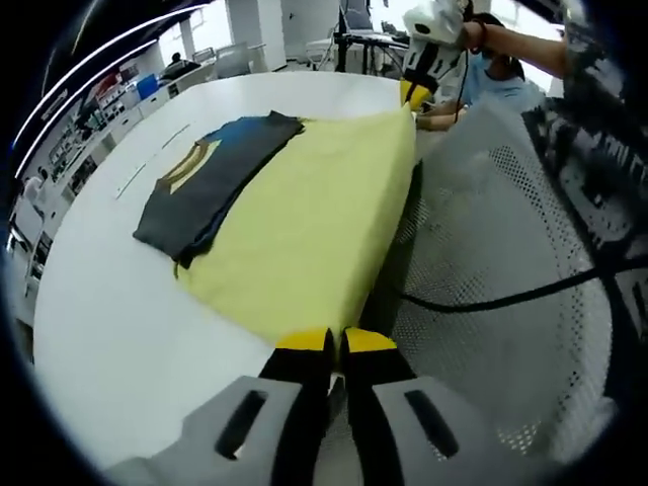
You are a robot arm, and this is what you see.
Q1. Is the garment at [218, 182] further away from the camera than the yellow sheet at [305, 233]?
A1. Yes

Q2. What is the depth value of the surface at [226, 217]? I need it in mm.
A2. ~236 mm

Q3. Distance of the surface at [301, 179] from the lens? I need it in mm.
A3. ~250 mm

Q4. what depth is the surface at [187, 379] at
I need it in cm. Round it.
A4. ~14 cm

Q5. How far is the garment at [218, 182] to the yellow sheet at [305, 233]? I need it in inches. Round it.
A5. ~7 in

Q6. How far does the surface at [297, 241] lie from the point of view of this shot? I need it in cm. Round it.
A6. ~19 cm

